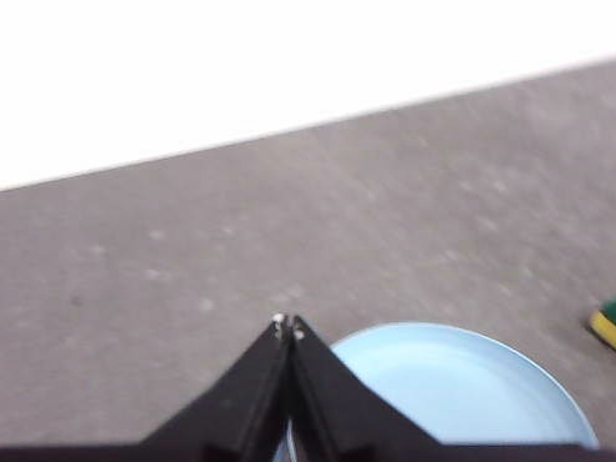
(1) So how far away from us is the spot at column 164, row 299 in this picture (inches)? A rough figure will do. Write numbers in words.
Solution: twenty-one inches
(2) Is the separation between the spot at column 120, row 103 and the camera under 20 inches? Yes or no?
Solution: no
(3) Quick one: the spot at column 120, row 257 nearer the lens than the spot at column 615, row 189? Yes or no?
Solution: yes
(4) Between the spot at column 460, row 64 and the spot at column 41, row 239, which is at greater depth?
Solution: the spot at column 460, row 64
